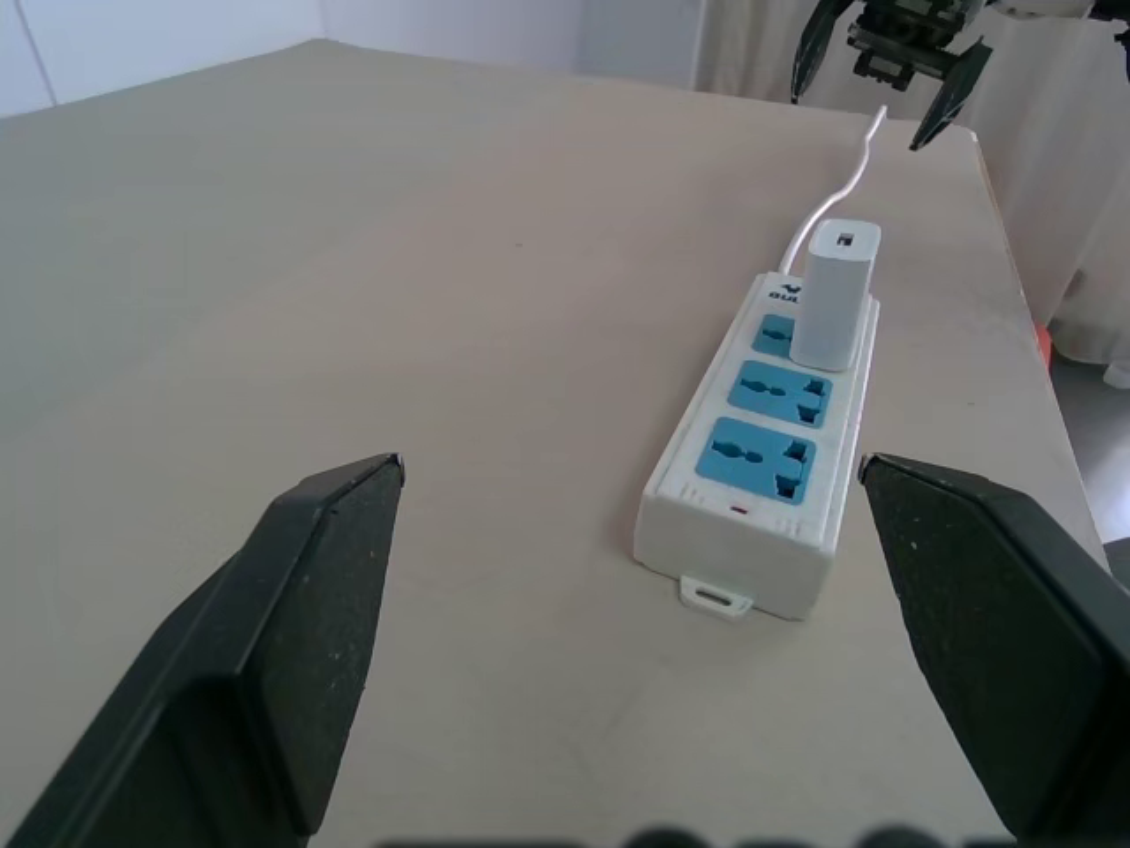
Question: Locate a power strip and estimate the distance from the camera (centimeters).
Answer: column 761, row 442, 22.4cm

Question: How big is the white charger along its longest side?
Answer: 5.5cm

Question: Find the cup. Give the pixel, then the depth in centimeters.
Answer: not in view

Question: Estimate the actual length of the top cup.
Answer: no top cup visible

